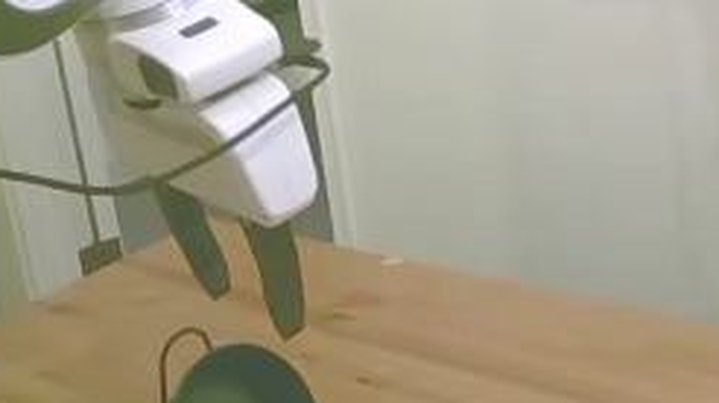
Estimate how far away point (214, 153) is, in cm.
63.9
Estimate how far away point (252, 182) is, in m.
0.610
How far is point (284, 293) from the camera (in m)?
0.691
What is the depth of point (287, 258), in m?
0.684
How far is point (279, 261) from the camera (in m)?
0.679
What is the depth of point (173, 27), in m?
0.624
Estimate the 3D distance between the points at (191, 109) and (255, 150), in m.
0.042
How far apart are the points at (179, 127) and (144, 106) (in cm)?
2.4
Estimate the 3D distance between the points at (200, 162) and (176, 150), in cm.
2.6
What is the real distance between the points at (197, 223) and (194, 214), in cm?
0.7
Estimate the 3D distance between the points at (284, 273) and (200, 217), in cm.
9.3
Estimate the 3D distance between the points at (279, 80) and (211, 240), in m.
0.182
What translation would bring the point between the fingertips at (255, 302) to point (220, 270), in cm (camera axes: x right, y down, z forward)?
-2.6, -1.6, 2.7
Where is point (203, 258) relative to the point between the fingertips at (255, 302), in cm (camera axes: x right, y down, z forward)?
-3.6, -2.6, 1.7
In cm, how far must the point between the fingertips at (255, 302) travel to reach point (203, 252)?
5.0
